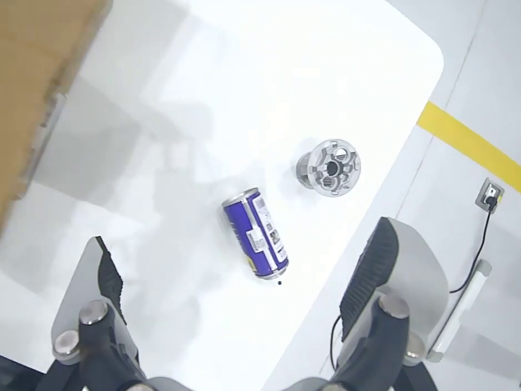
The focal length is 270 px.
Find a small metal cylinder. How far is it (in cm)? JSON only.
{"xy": [330, 170], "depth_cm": 26.2}
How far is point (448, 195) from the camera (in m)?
1.003
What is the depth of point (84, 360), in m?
0.072
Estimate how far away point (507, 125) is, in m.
1.040
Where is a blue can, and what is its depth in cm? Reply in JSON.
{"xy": [246, 210], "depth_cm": 27.9}
